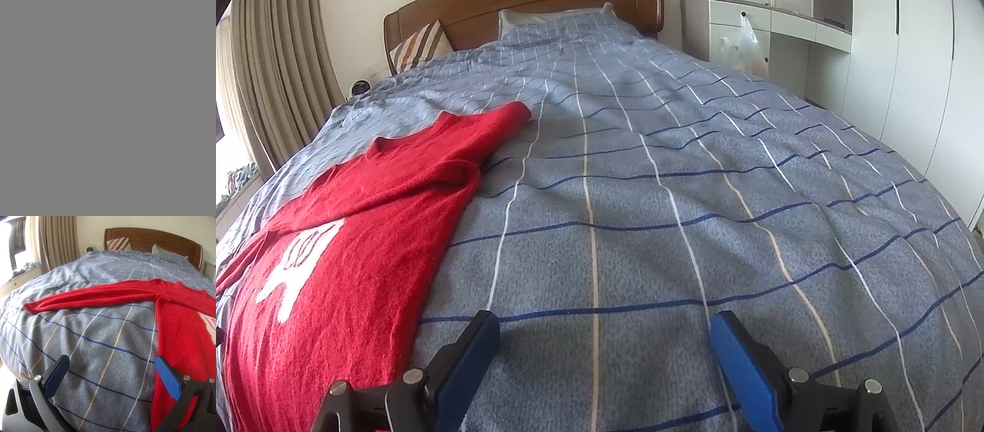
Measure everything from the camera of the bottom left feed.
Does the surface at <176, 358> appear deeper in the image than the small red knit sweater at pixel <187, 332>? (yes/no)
no
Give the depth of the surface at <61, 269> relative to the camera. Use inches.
Around 21.2 inches.
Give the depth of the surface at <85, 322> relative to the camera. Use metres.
It's roughly 0.161 metres from the lens.
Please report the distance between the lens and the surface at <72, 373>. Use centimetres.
Somewhere near 11.2 centimetres.
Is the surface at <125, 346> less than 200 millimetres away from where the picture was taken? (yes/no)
yes
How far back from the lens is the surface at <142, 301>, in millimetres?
I'd say 204 millimetres.
